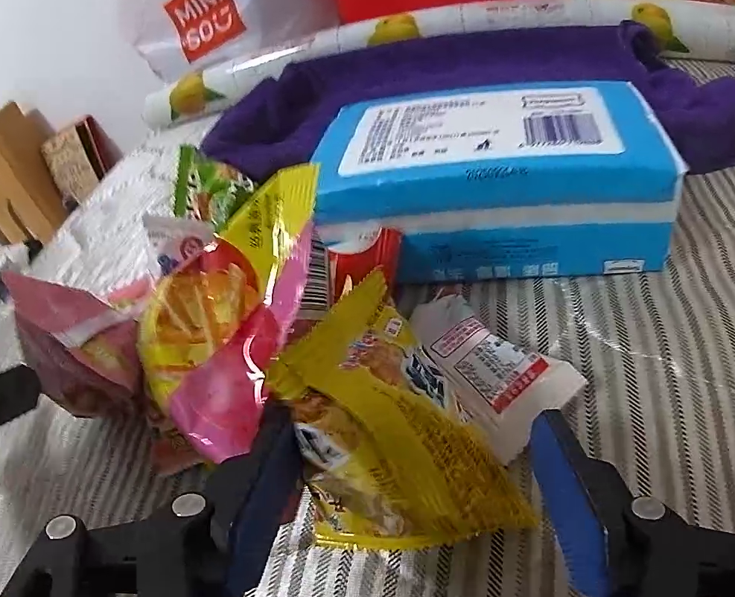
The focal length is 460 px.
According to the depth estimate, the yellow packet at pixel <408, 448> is 9.7 centimeters from the camera.
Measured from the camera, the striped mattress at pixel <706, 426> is 12.2 centimeters away.
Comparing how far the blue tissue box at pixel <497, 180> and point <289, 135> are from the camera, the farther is point <289, 135>.
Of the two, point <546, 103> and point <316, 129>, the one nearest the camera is point <546, 103>.
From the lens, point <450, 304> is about 17.9 centimeters away.
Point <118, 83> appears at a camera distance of 66.2 centimeters.
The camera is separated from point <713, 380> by 13.2 centimeters.
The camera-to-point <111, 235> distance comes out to 35.5 centimeters.
